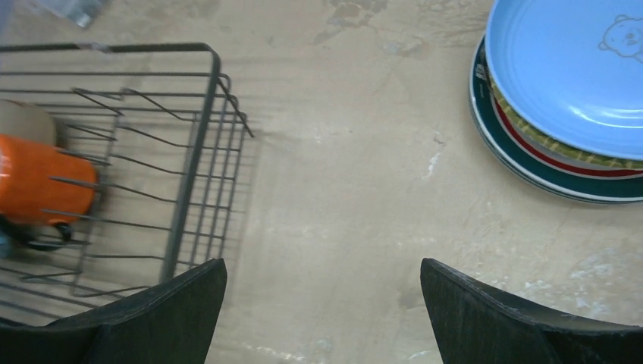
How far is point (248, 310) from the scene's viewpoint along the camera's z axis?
326mm

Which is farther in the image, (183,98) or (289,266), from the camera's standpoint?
(183,98)

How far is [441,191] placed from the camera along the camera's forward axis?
30.4 centimetres

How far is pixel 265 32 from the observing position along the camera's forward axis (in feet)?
1.29

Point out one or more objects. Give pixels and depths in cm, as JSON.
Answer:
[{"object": "green-rimmed plate", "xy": [524, 162], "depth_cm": 25.8}]

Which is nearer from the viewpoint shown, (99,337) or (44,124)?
(99,337)

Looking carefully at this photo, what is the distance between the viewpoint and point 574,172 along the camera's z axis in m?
0.25

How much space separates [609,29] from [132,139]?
1.595 feet

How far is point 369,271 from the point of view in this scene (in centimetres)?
30.5

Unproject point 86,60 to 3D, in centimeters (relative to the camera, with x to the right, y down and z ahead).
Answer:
(-34.2, -17.9, 46.1)

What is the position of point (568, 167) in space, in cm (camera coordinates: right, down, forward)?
(18.2, -1.4, 24.5)

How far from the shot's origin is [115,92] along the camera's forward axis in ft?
1.35

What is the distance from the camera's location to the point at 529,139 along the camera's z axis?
0.25 meters

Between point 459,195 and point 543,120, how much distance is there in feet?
0.30

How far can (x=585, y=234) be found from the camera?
0.27 metres

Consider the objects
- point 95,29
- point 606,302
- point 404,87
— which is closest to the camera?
point 606,302

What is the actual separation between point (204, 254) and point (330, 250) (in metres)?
0.14

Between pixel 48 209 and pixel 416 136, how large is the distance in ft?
1.25
